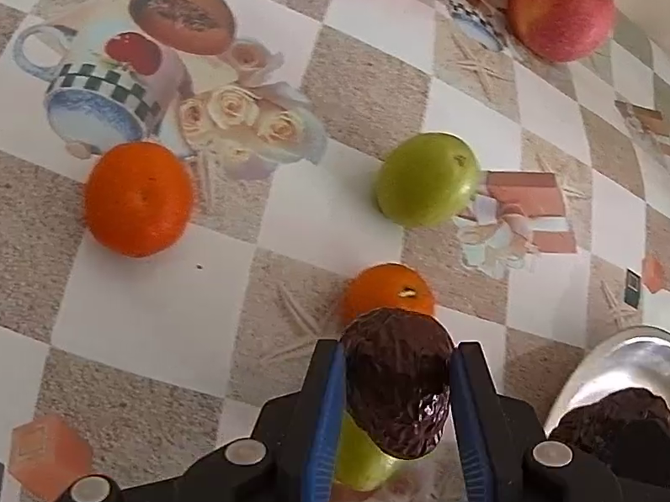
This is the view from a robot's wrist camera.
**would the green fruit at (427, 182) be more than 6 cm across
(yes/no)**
no

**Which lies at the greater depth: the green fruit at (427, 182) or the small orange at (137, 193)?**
The green fruit sits farther back.

